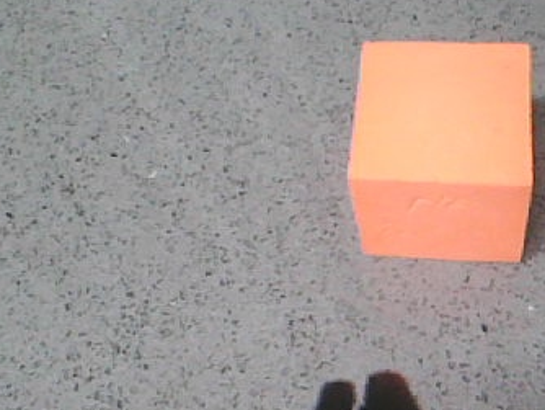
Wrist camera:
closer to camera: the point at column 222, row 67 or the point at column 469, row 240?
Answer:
The point at column 469, row 240
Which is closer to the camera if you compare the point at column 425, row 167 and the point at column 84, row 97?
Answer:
The point at column 425, row 167
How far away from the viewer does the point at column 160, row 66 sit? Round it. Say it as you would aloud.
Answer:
Thirty-nine centimetres
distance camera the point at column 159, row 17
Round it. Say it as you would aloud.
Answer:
Forty-one centimetres
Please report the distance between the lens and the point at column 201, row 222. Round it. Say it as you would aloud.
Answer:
Thirty-four centimetres
